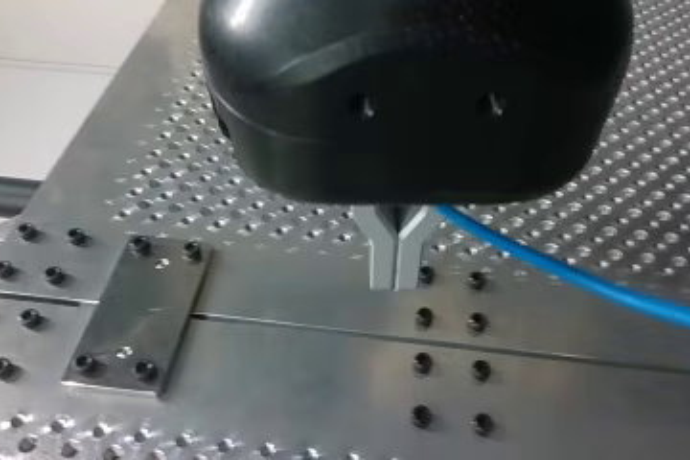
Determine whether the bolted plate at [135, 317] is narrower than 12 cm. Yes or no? yes
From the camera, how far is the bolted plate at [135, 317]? about 31.6 cm
